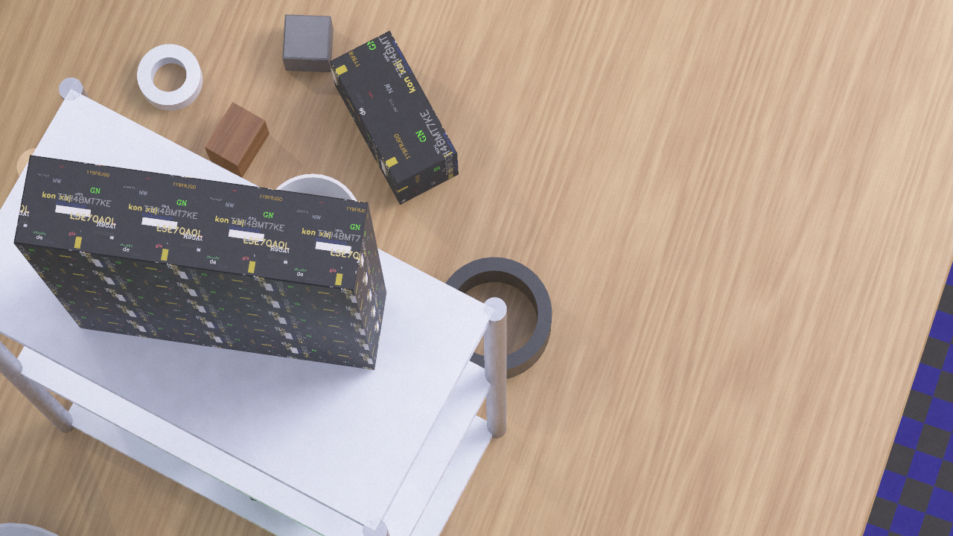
Please report the distance between the lens and the block located at [307, 43].

2.46 meters

What's the distance between the point at [444, 160] and the point at [731, 10]?

0.31 meters

Which is closer: the box located at [205, 260], the point at [448, 171]?

the box located at [205, 260]

quick check: the point at [444, 160] or the point at [237, 447] closer to cam?

the point at [237, 447]

I'd like the distance from the camera to the point at [362, 145].

2.48 meters

distance from camera to the point at [731, 10]?

2.50 meters

I'd like the distance from the camera to the point at [118, 452].

2.42 meters

